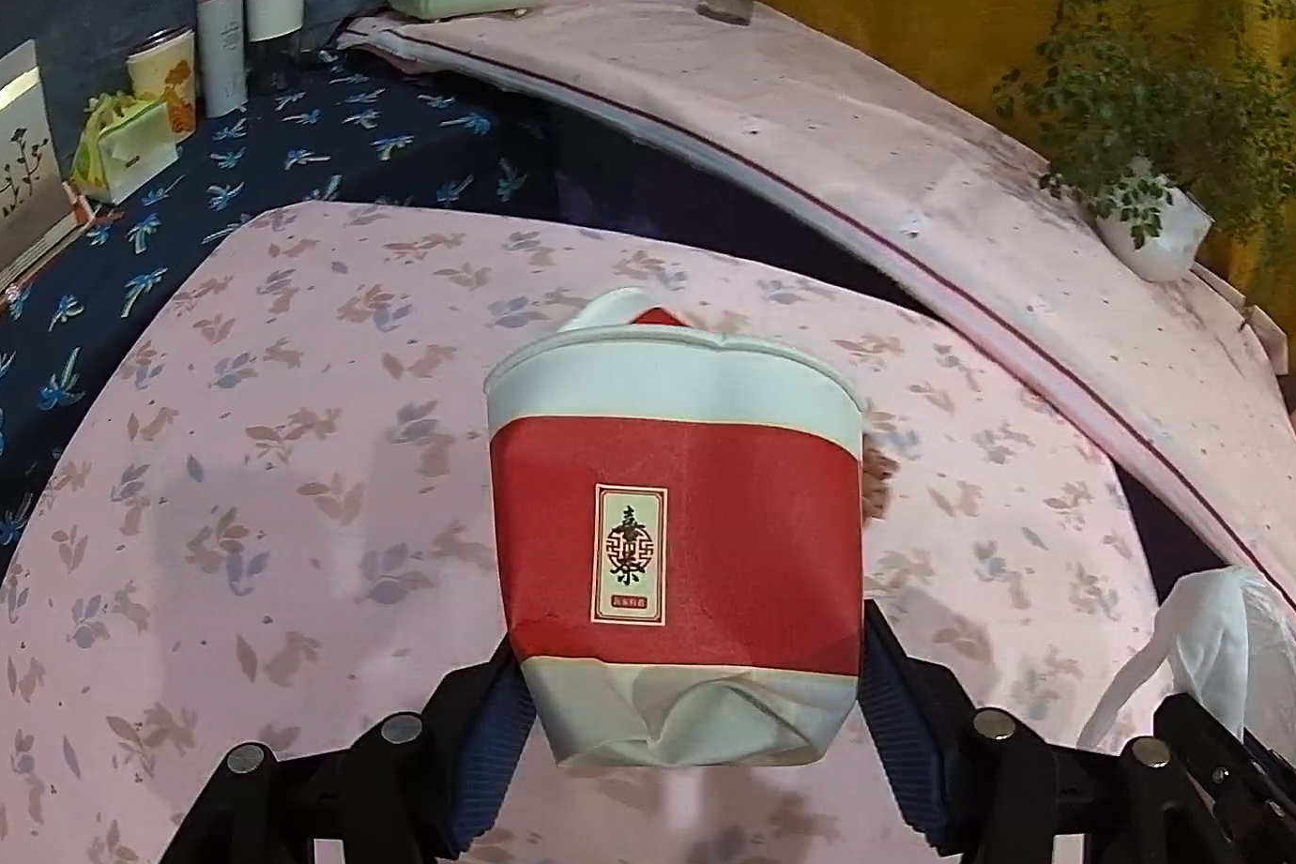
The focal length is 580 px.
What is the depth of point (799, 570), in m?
0.105
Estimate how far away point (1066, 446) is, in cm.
34.4
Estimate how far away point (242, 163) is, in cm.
37.0
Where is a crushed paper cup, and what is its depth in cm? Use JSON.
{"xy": [677, 546], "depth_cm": 10.5}
